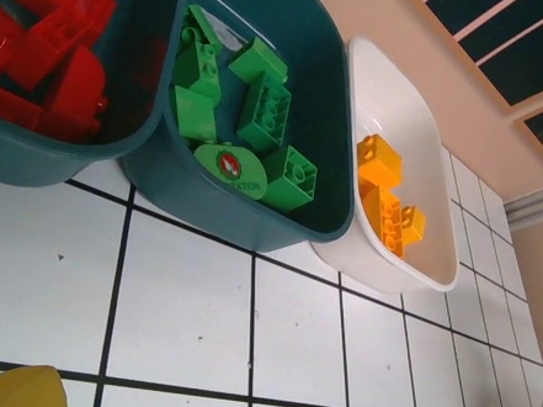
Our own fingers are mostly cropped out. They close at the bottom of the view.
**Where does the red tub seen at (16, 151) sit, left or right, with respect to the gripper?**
left

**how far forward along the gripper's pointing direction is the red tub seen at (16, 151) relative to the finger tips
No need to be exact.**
11cm

